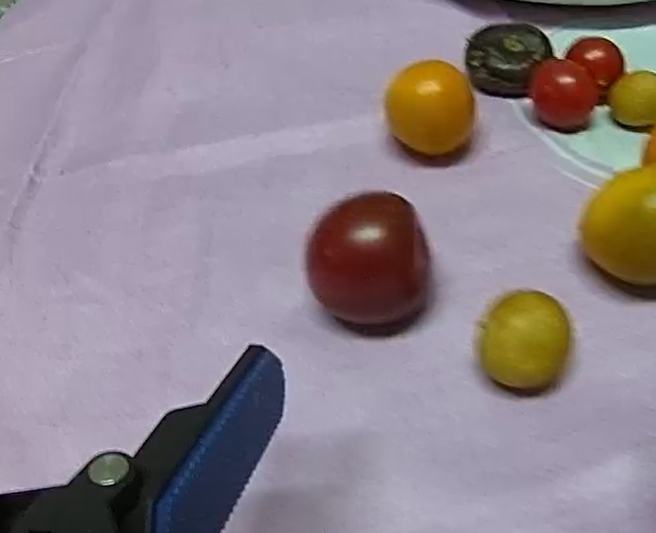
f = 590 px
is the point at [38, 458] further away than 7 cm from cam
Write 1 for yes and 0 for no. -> 1
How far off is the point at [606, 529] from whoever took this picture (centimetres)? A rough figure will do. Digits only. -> 12
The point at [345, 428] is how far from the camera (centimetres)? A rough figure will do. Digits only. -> 16
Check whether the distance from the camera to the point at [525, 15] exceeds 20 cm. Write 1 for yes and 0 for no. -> 1
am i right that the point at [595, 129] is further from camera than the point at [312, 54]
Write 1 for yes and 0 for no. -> 0
